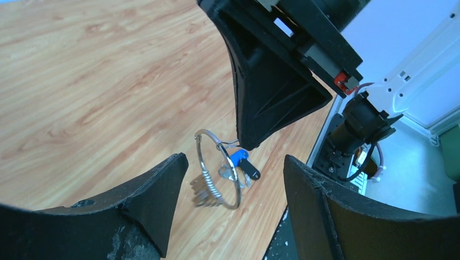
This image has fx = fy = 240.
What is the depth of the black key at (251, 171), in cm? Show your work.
True span ≈ 4.7 cm
Edge pixels: (240, 160), (258, 178)
Span in pixels = √((258 − 240)² + (178 − 160)²) = 25 px
Distance = focal length × true span / span in pixels = 240 × 4.7 / 25 = 45.1 cm
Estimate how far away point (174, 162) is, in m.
0.13
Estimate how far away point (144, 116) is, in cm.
42.8
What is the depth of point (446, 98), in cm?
62.5
